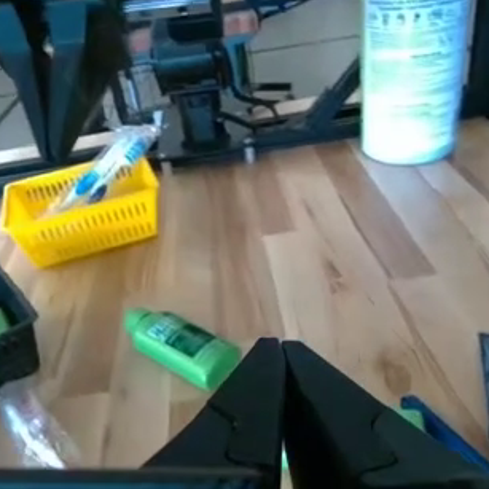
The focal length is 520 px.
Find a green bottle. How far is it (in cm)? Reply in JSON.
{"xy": [172, 341], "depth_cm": 37.0}
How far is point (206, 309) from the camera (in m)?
0.430
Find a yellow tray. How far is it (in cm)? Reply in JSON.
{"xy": [112, 223], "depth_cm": 50.6}
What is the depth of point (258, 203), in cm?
56.8
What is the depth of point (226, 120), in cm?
67.2
